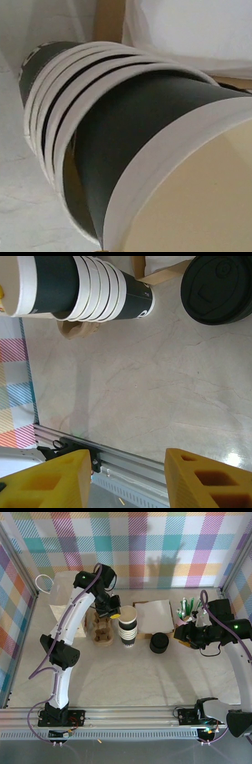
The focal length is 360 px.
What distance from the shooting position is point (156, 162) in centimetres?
8.2

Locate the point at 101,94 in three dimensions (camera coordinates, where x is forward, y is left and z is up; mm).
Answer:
(131, 9, 11)

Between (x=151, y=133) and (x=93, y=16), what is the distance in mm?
232

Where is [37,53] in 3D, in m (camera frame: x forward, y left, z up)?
(0.255, 0.064, 0.052)

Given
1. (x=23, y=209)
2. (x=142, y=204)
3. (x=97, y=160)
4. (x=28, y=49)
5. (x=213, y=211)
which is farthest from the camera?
(x=23, y=209)

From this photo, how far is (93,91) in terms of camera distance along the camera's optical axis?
13.6cm

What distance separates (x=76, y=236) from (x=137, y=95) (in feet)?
0.95

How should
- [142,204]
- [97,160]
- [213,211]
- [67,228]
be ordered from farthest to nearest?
1. [67,228]
2. [213,211]
3. [97,160]
4. [142,204]

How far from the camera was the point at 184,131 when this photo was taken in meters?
0.08

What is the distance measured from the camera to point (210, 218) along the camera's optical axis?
0.14m

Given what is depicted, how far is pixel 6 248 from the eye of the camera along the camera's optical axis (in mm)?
342

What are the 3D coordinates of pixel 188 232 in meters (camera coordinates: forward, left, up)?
(0.138, -0.024, -0.041)

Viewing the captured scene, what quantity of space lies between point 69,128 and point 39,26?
0.595 feet

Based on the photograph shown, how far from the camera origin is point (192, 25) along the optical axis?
0.31 metres

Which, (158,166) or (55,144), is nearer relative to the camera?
(158,166)

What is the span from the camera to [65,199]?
0.472 feet

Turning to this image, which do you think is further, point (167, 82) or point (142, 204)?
point (167, 82)

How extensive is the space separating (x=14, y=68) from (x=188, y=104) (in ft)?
0.74

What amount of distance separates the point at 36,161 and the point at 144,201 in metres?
0.26

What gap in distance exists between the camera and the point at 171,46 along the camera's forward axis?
30.3 cm

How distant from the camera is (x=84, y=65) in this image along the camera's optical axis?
0.16 metres
